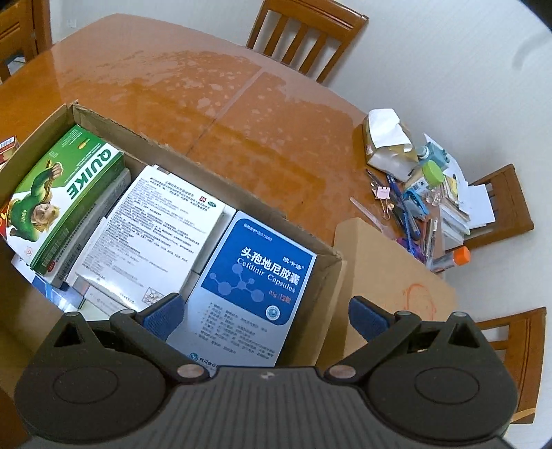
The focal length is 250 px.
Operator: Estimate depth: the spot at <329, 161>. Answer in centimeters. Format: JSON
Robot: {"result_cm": 39.6}
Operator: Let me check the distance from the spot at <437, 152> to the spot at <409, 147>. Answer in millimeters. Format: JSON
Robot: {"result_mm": 127}
